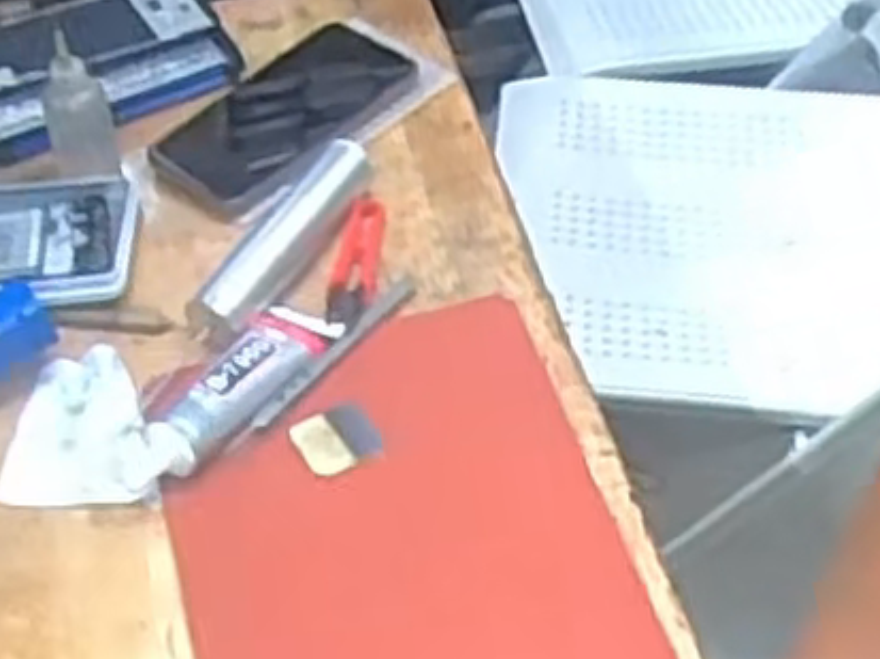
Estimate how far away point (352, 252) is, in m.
0.825
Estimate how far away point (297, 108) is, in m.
0.915
